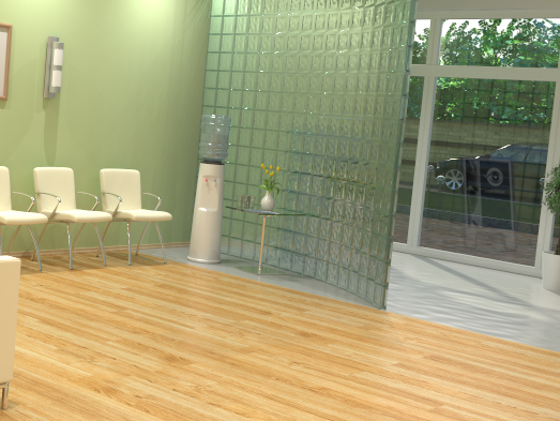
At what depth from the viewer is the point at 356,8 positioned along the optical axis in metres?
8.92

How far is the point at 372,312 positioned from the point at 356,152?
5.31ft

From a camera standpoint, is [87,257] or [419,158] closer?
[87,257]

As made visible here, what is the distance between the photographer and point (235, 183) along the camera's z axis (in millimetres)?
10320

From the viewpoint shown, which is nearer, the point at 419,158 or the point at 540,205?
the point at 540,205

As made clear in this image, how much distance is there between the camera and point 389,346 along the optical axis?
6.79 meters

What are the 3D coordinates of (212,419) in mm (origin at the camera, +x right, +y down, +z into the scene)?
(-337, 1039, 4739)

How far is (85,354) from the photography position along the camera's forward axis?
5.68m

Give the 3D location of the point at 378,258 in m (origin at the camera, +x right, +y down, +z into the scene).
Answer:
(0.83, 0.41, 8.25)

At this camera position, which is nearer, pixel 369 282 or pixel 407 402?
pixel 407 402

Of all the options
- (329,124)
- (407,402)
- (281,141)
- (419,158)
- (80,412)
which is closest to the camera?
(80,412)

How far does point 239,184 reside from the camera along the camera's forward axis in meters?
10.3

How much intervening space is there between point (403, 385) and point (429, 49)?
687cm

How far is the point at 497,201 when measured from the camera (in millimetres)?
11398

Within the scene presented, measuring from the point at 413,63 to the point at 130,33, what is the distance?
398cm

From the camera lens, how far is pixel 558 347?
7.36 meters

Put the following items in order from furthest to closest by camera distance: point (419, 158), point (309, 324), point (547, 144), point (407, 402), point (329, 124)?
point (419, 158), point (547, 144), point (329, 124), point (309, 324), point (407, 402)

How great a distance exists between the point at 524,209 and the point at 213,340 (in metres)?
5.84

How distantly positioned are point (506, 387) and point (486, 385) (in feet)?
0.40

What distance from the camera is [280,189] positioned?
9.84 meters

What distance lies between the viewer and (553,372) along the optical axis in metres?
6.55

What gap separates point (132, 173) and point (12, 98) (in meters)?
1.56

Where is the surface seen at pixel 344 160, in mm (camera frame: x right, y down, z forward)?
(594, -473, 9007)
